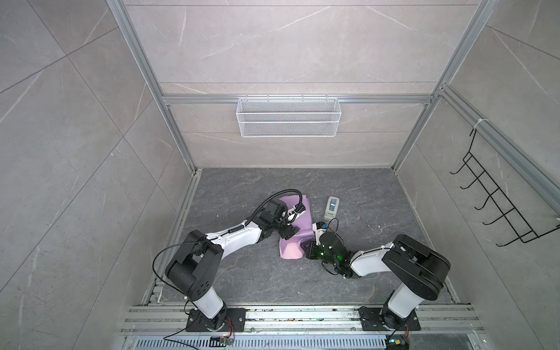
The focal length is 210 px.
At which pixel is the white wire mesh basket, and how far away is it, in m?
(321, 119), 0.901 m
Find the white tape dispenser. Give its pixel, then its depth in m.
(331, 208), 1.009 m
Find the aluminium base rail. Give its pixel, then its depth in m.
(267, 326), 0.741 m
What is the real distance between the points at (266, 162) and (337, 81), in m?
0.565
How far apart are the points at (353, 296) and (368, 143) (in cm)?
75.2
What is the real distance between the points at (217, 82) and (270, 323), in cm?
96.0
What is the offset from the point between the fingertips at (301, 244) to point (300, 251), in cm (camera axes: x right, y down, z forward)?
-0.6, 2.9, -1.0
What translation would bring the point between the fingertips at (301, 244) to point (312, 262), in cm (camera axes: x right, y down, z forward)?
4.3, 6.8, -2.6
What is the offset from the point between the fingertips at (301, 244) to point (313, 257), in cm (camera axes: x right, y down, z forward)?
3.8, 2.5, -9.6
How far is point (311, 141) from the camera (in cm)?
113.1
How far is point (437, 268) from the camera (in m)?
0.475
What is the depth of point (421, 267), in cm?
48.2
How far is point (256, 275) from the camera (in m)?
0.853
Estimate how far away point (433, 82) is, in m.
0.897
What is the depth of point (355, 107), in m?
0.985
